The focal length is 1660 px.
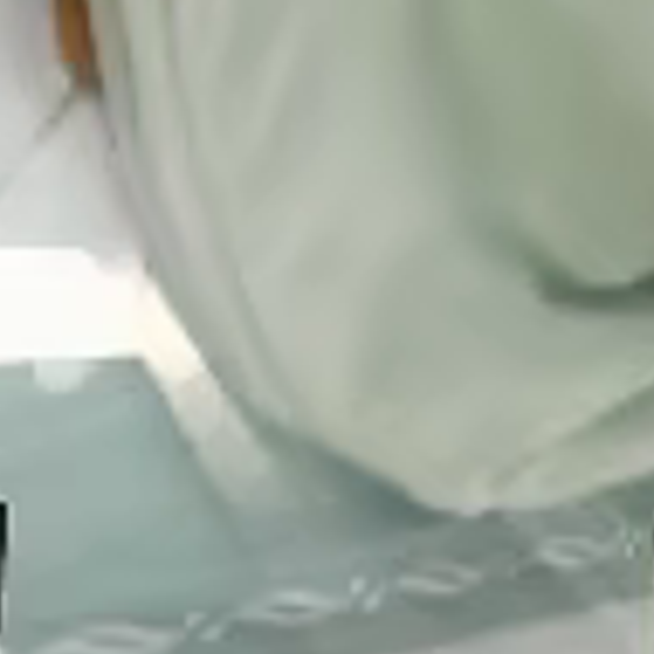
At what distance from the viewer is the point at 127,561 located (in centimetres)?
25.0

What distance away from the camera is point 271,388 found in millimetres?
246

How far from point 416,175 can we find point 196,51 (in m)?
0.046

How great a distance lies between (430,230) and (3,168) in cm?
7.2

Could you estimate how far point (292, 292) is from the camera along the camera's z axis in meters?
0.235

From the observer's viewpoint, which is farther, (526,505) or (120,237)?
(526,505)

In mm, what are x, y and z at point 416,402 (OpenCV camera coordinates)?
(14, 12, 266)

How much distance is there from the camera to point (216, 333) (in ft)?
0.765

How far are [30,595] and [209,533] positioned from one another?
0.100 feet

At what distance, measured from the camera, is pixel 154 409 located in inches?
9.27

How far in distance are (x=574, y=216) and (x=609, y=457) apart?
0.065 m

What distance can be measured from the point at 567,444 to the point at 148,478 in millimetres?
93

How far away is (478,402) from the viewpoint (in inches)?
10.88

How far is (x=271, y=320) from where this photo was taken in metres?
0.237

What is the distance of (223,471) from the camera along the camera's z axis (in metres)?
0.251

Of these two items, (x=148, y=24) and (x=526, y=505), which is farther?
(x=526, y=505)

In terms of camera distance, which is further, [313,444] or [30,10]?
[313,444]

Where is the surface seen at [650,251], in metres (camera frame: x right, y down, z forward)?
(0.055, -0.013, 0.281)

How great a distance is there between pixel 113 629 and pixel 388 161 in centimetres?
8.5

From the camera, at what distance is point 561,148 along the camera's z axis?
0.840 feet

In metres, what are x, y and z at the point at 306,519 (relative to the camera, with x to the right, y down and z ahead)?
(-0.003, 0.031, 0.270)
